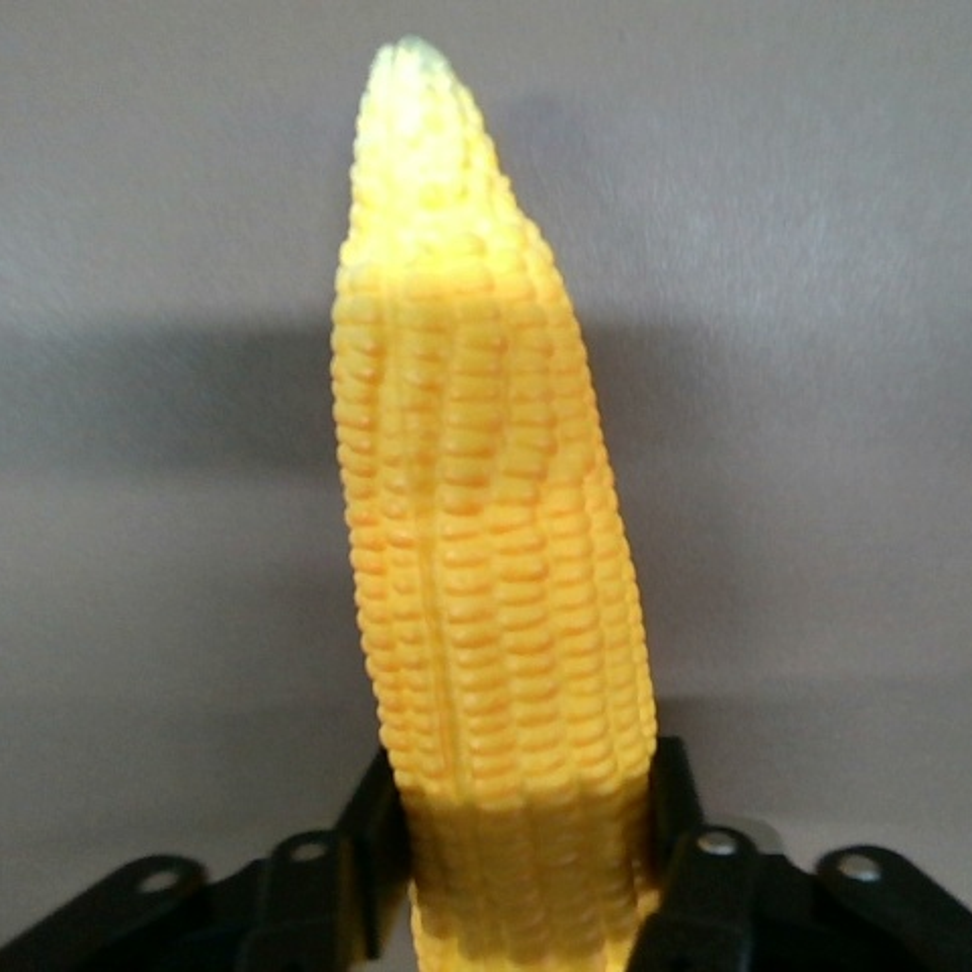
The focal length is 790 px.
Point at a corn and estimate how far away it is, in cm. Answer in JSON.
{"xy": [497, 598], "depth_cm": 12.4}
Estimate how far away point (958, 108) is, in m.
0.141
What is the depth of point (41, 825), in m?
0.169
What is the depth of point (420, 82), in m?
0.119
